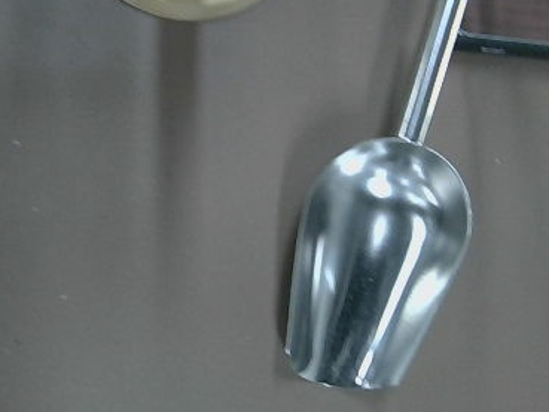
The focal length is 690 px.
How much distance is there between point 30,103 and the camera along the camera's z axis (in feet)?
1.259

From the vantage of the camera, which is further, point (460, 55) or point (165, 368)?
point (460, 55)

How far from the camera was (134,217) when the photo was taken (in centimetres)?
39.3

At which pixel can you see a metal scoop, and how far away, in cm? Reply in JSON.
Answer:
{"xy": [378, 274], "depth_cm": 40.1}

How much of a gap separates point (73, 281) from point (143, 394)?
7.5 centimetres

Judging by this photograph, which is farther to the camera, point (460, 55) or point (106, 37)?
point (460, 55)

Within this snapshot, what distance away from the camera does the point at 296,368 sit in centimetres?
39.7

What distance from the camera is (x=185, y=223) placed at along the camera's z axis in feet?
1.317

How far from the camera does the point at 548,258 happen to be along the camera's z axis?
0.466 metres

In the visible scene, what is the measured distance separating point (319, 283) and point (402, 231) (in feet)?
0.186

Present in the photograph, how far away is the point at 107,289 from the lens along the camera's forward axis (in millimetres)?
385

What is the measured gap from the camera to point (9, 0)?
1.268 feet

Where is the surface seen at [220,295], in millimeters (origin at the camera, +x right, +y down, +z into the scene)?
(-32, 52, 403)

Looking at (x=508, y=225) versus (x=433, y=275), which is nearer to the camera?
(x=433, y=275)

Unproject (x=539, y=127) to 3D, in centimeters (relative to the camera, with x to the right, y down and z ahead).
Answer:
(17.6, -5.3, 47.7)

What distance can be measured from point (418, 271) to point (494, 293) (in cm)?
7.5

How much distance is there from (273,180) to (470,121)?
0.142 meters

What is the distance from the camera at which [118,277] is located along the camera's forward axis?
38.7cm
